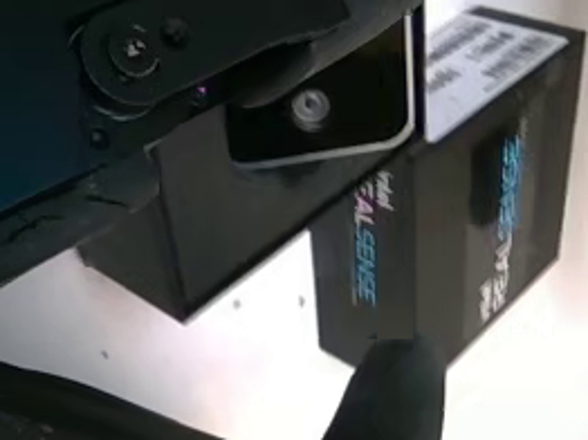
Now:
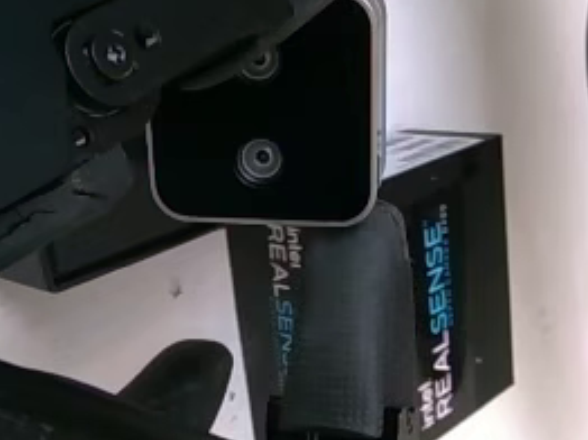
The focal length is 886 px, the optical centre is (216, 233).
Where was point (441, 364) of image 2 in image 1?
[502, 264]
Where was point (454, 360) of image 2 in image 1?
[513, 258]
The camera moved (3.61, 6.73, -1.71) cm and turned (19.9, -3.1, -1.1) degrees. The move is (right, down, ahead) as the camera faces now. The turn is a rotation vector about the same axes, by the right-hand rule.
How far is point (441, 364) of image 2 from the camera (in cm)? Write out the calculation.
Match in image 1: (502, 264)
Lens distortion: small
Without the rotation = (502, 264) rotated by (-19.9, 3.1, 1.1) degrees = (578, 600)
Disparity in y = 600 − 364 = 236 px
Pixels from centre = 600 − 233 = 367 px
Depth = (focal length × move down − pixels from centre × move ahead) ÷ disparity = (886 × 6.73 − 367 × (-1.71)) ÷ 236 = (5962.78 − (-627.57)) ÷ 236 = 6590.35 ÷ 236 = 27.9 cm
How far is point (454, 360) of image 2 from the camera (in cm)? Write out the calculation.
Match in image 1: (513, 258)
Lens distortion: small
Without the rotation = (513, 258) rotated by (-19.9, 3.1, 1.1) degrees = (589, 593)
Disparity in y = 593 − 360 = 233 px
Pixels from centre = 593 − 233 = 360 px
Depth = (focal length × move down − pixels from centre × move ahead) ÷ disparity = (886 × 6.73 − 360 × (-1.71)) ÷ 233 = (5962.78 − (-615.6)) ÷ 233 = 6578.38 ÷ 233 = 28.2 cm
